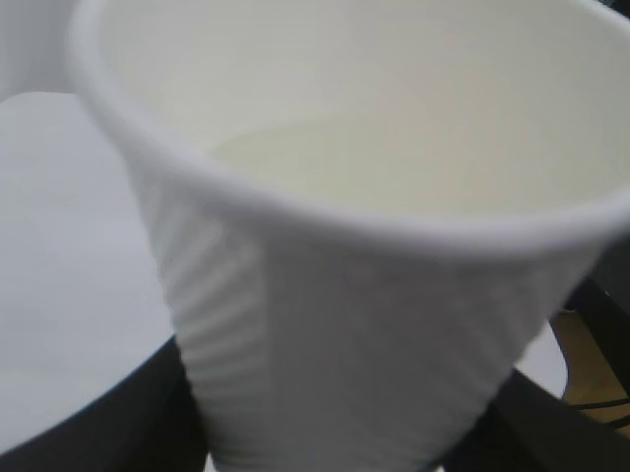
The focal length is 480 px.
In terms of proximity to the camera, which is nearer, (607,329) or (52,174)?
(607,329)

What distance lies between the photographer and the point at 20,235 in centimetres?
38.6

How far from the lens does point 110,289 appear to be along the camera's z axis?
34.2cm

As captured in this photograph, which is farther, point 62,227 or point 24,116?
point 24,116

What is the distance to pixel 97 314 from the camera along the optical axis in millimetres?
322

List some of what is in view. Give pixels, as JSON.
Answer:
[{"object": "water", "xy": [394, 162]}]

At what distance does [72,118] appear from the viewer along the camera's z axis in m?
0.56

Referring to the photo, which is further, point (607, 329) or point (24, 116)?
point (24, 116)

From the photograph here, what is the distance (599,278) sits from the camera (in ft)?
1.01

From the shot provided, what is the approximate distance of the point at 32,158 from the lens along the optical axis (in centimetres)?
48.1

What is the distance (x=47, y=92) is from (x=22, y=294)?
35.1 cm

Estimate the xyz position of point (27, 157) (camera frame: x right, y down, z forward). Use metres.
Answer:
(-0.284, -0.061, 0.482)

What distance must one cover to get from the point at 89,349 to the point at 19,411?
48 mm

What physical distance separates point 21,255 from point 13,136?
0.21 metres

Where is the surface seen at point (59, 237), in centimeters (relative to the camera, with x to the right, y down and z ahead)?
(-20.1, 1.4, 38.4)

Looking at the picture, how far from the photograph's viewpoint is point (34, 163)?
1.555 feet

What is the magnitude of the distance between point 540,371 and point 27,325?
32.2 cm

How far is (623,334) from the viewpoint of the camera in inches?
11.16
